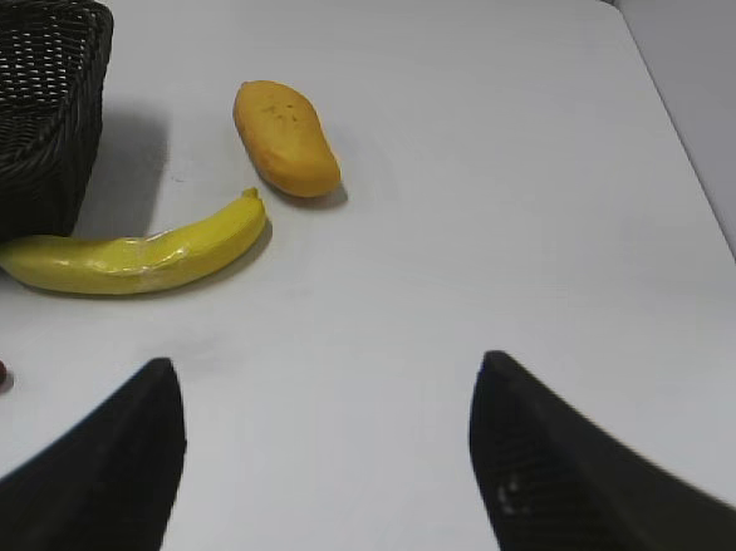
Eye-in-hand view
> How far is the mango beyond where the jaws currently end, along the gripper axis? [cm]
34.3
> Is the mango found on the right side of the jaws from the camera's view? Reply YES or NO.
NO.
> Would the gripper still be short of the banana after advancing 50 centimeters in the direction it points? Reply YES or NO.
NO.
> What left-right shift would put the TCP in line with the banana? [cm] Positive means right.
-11.9
